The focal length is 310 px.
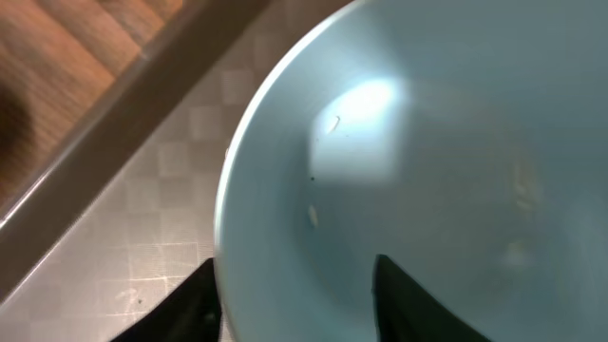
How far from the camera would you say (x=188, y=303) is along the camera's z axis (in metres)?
0.073

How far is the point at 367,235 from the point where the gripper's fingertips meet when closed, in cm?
2.8

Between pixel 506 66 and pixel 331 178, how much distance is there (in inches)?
2.48

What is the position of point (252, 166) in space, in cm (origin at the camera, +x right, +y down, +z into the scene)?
(-1.3, -0.1, 8.5)

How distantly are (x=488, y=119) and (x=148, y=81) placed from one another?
0.390 feet

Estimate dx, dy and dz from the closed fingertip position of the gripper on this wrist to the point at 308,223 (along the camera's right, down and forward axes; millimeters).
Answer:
(3, -17, 7)

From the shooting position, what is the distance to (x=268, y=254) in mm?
90

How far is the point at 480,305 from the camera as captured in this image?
4.17 inches

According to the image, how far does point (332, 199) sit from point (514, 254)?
0.219 feet

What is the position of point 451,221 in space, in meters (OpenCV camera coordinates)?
(0.053, 0.018, 0.107)

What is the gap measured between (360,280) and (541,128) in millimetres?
77

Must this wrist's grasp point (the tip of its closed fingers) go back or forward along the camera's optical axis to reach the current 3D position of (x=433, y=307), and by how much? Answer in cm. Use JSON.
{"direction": "back", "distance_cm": 2.6}

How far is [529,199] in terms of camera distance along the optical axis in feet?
0.345

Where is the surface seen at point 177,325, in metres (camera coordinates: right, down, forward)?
(-0.027, 0.034, 0.067)

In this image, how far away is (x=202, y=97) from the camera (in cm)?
11.2

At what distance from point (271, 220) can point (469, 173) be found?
0.230 feet

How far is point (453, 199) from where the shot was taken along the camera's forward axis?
0.350ft

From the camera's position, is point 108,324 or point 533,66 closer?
point 533,66

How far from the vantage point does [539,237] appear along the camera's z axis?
0.345 feet

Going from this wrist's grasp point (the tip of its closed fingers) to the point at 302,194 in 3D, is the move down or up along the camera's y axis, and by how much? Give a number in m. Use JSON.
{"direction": "up", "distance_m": 0.027}

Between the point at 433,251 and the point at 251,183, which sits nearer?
the point at 251,183

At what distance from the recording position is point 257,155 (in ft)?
0.280

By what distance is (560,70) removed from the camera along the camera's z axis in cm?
8.9

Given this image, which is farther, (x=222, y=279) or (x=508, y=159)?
(x=508, y=159)

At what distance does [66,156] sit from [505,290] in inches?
6.39
